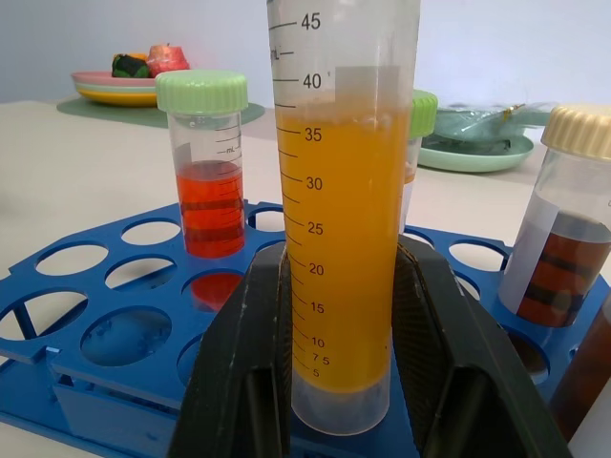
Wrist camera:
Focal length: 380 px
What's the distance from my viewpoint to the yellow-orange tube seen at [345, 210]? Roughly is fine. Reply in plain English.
Depth: 75mm.
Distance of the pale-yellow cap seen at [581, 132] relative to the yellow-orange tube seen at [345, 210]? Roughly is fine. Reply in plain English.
About 108mm, straight-line.
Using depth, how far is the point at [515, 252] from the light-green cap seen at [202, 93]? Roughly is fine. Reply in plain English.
Close to 146mm.
